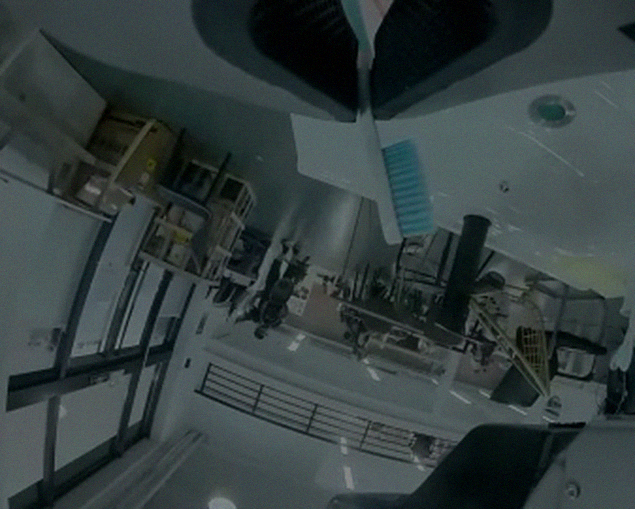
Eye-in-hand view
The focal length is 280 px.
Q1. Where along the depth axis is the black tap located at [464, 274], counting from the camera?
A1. 34 centimetres, roughly.

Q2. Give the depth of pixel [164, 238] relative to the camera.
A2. 213 centimetres or so.

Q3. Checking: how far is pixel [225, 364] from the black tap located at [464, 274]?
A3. roughly 562 centimetres

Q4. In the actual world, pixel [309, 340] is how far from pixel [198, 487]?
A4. ~346 centimetres

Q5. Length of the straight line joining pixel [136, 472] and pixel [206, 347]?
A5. About 242 centimetres.

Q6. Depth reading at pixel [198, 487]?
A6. Maybe 408 centimetres.

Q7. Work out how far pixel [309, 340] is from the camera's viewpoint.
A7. Somewhere near 567 centimetres.

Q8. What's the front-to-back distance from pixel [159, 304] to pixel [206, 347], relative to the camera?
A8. Pixel [206, 347] sits 135 centimetres further back.

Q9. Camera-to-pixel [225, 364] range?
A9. Somewhere near 519 centimetres.

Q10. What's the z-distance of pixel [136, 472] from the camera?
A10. That's 338 centimetres.

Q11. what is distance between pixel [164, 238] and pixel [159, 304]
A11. Best guess: 214 centimetres.

